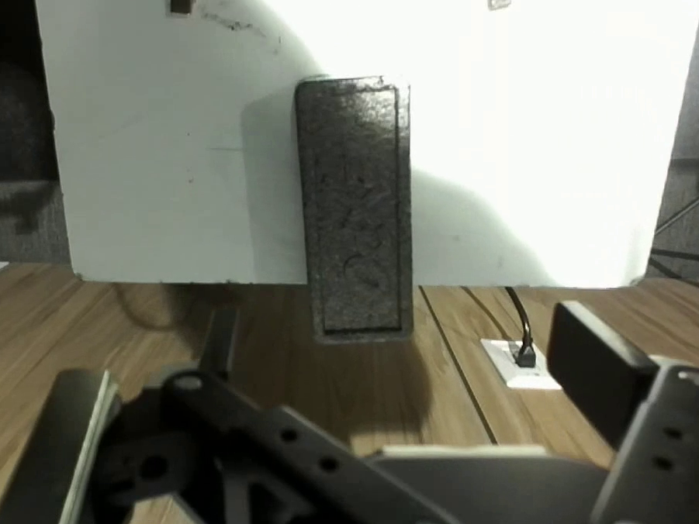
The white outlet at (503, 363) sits 865 mm from the camera.
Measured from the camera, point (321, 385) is 788 mm away.
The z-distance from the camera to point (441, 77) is 274 mm.
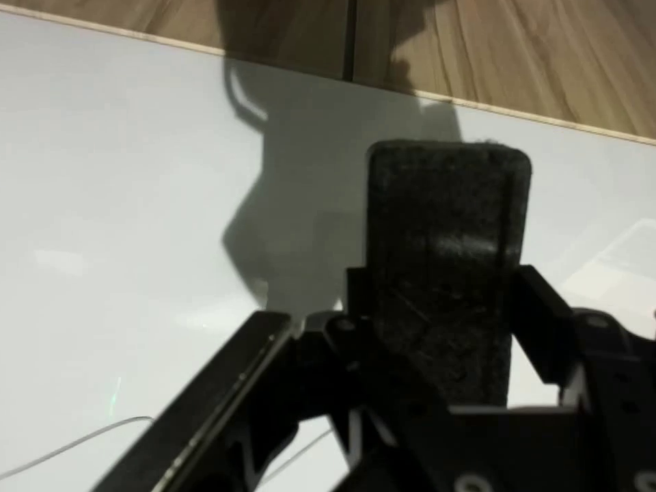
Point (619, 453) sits 72 mm from the camera.
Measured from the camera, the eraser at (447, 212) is 160 mm away.
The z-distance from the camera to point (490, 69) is 519 mm.
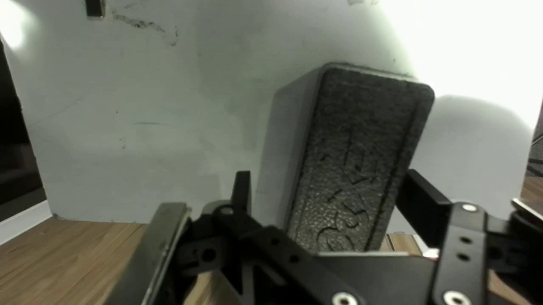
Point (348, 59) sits 163 mm from the camera.
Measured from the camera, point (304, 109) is 174 mm away.
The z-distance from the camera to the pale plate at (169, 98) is 186 mm.
